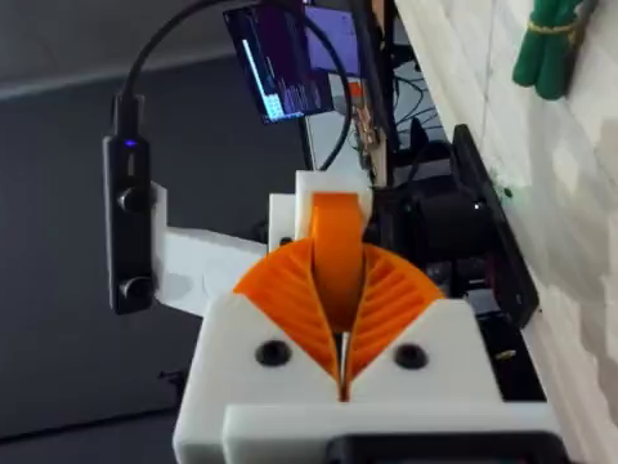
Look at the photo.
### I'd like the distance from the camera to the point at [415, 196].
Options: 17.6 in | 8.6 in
17.6 in

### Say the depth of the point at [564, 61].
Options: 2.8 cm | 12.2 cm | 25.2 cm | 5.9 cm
25.2 cm

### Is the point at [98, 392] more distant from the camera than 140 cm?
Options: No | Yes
Yes

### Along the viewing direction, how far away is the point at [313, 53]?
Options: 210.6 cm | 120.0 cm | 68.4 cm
210.6 cm

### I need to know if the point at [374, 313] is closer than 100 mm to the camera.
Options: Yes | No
No

